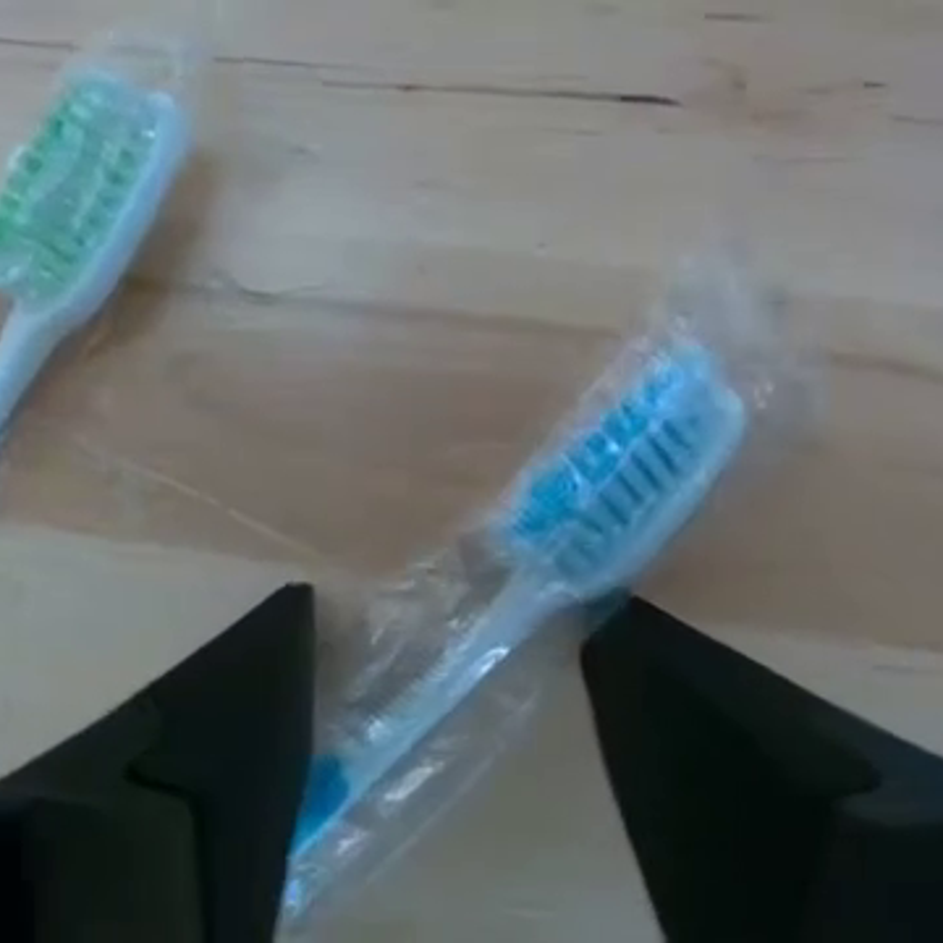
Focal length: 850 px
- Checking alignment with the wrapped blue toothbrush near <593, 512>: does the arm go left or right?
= right
